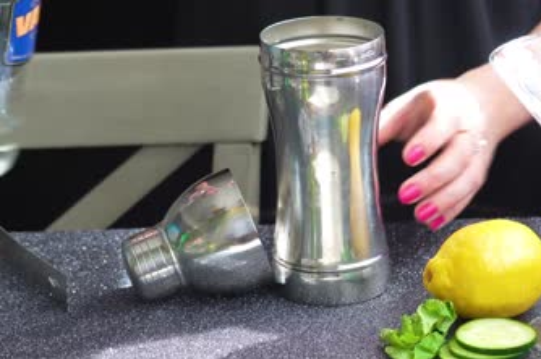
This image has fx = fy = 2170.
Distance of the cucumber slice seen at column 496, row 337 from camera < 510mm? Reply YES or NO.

NO

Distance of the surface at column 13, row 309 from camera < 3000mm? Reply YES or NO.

YES

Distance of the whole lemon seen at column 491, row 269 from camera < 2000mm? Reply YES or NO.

YES

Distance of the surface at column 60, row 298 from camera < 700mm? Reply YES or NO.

NO

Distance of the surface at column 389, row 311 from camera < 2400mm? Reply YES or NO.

YES

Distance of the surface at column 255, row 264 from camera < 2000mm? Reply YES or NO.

YES

